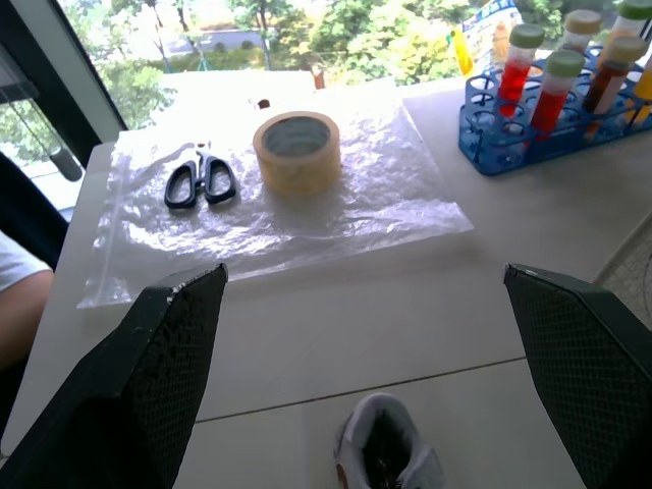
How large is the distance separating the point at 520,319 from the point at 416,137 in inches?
17.51

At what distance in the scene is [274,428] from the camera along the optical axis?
0.299 metres

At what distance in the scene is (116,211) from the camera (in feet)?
1.510

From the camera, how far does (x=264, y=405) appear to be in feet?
1.019

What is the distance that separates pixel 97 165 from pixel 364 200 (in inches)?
14.15

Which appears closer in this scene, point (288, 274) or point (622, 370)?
point (622, 370)

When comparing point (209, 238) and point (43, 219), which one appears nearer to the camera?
point (209, 238)

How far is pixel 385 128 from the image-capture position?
0.524 m

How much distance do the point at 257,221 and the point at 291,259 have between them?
6.7 cm

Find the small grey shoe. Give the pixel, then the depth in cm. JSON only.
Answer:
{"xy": [387, 452], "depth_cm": 23.8}

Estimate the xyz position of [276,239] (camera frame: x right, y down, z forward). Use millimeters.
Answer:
(-55, -2, 416)

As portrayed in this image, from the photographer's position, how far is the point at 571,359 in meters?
0.074

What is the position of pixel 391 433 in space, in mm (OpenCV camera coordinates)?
(37, 116, 242)

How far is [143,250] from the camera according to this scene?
416 millimetres

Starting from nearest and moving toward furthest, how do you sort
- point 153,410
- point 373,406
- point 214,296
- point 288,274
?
point 153,410, point 214,296, point 373,406, point 288,274

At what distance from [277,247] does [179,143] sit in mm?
239

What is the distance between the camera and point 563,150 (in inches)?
18.47

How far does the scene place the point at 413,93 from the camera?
1.885 ft
